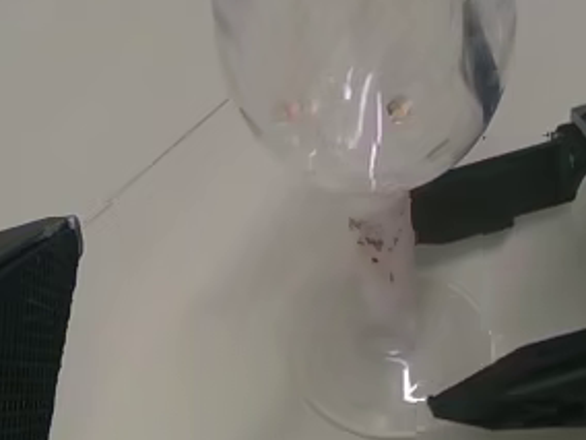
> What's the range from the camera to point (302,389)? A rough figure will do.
27 cm
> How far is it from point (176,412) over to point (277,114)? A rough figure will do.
12 cm
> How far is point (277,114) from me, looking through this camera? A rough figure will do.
18 cm
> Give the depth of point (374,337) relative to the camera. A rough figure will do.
28 cm
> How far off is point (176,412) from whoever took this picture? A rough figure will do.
27 cm
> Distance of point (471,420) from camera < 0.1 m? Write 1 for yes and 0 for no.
0
